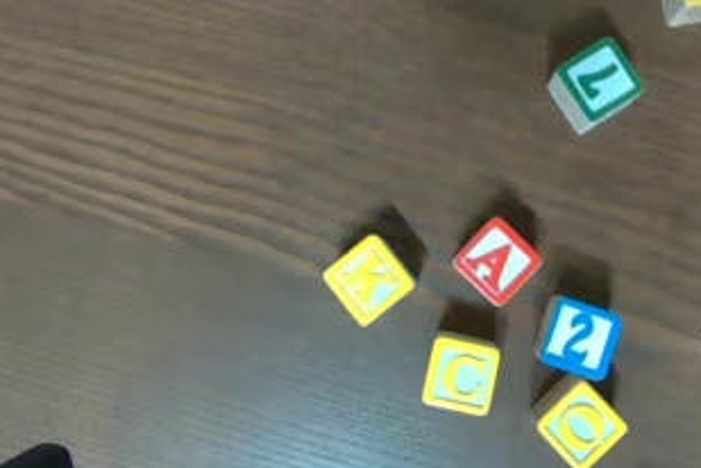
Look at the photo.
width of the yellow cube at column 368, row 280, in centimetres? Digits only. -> 3.0
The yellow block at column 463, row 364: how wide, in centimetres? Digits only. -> 2.9
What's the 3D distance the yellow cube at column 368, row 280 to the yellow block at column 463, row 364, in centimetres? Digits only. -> 5.6
